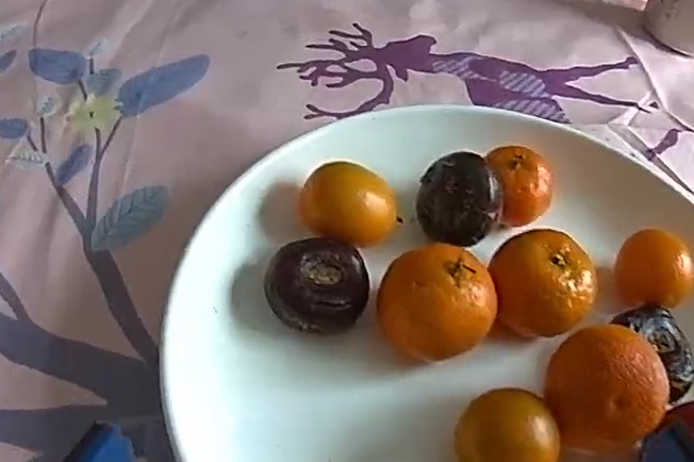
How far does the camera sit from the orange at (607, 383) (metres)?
0.209
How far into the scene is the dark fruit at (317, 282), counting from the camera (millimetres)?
248
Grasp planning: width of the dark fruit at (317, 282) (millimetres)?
40
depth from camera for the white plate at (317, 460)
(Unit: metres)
0.223
